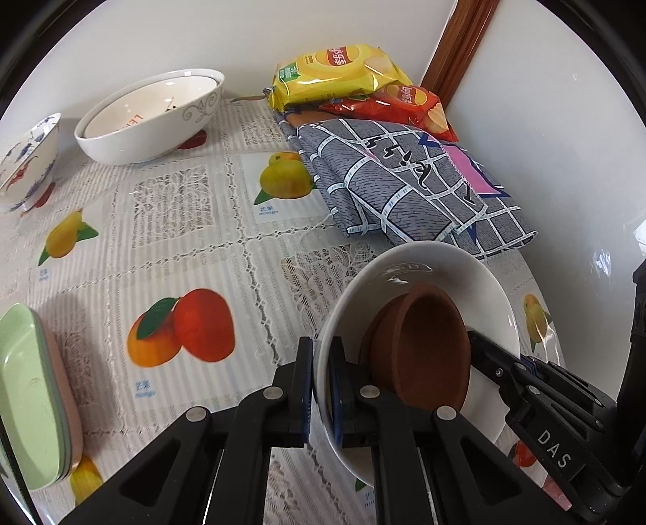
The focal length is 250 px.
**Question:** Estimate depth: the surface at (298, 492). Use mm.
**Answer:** 116 mm, roughly.

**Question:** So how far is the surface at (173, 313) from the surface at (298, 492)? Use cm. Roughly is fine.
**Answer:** I'd say 15 cm.

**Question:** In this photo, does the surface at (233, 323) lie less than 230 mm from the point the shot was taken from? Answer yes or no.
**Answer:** yes

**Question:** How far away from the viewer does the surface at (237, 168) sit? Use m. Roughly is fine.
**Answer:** Somewhere near 0.22 m.

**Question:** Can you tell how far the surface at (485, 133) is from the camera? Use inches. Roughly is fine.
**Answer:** About 14 in from the camera.

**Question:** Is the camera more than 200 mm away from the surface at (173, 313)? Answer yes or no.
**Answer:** no

